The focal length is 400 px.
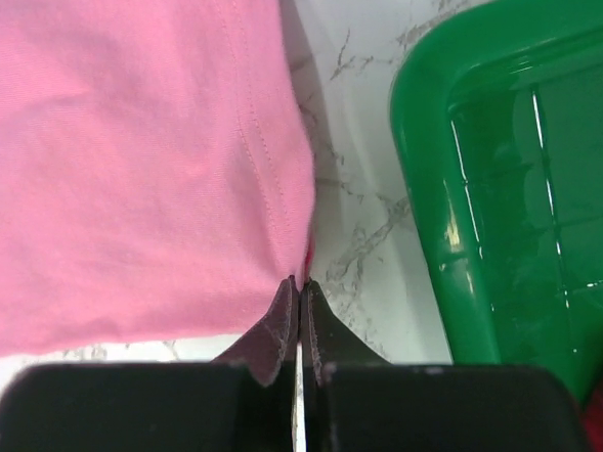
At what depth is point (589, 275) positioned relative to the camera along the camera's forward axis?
0.476ft

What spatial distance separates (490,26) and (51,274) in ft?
0.620

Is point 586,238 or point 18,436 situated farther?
point 586,238

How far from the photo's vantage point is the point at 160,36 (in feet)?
0.469

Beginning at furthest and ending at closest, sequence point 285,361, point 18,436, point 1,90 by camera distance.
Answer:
point 1,90
point 285,361
point 18,436

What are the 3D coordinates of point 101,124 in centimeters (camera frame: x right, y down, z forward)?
(-7.7, -3.9, 15.5)

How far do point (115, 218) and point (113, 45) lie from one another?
0.216ft

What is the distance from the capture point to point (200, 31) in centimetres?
14.1

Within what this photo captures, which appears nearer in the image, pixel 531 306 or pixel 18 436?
pixel 18 436

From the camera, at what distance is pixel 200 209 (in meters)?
0.158

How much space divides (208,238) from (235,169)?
31 millimetres

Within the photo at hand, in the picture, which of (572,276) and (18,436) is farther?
(572,276)

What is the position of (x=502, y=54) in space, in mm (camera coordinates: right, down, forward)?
(39, -34, 78)

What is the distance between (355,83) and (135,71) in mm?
81

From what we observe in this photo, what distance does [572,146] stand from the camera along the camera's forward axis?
134 mm

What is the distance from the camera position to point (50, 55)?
0.492ft

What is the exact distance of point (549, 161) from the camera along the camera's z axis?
13.6 centimetres

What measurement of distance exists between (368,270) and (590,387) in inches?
3.90

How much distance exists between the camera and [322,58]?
0.458ft

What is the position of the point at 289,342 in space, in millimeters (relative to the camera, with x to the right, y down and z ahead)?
(-3, 26, 88)

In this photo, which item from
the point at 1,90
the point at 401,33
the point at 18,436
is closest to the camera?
the point at 18,436

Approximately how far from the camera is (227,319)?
17.1 cm

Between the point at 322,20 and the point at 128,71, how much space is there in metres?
0.073
